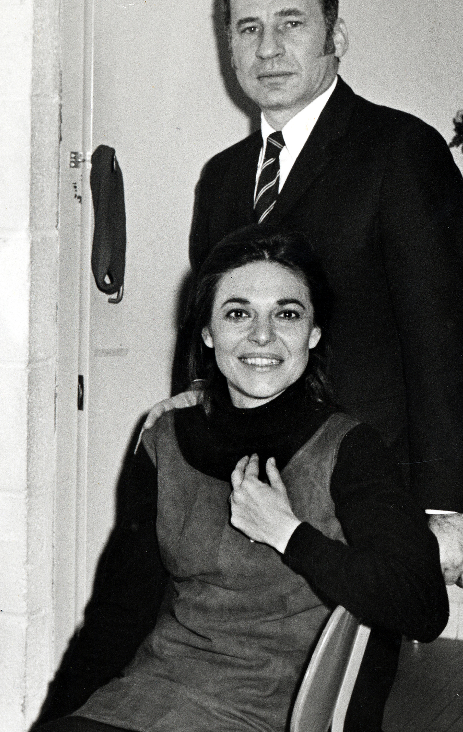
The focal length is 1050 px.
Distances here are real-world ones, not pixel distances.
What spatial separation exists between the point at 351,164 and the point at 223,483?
497 millimetres

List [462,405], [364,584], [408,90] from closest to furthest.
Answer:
1. [364,584]
2. [462,405]
3. [408,90]

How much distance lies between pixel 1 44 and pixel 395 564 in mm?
1071

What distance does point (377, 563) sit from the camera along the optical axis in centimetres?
116

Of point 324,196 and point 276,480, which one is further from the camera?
point 324,196

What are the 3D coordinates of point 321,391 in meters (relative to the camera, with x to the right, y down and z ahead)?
(0.12, 0.03, 1.38)

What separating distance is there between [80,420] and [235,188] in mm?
531

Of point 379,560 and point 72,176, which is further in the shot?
point 72,176

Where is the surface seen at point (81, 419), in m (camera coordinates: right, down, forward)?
(-0.27, 0.10, 1.91)

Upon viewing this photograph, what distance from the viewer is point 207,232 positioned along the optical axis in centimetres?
171

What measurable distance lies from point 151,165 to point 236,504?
2.87ft

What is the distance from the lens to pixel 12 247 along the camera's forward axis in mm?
1735

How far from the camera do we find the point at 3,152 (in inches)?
67.8

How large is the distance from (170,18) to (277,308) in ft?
2.74

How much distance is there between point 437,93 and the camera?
1808 millimetres

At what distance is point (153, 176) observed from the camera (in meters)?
1.95

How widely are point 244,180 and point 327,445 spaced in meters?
0.55

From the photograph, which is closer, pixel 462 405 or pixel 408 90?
pixel 462 405

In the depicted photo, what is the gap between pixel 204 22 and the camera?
1970mm

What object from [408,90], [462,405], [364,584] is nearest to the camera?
[364,584]

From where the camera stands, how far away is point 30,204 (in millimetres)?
1723

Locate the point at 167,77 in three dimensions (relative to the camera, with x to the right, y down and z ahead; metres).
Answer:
(-0.12, -0.53, 1.94)

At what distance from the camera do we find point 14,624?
71.2 inches
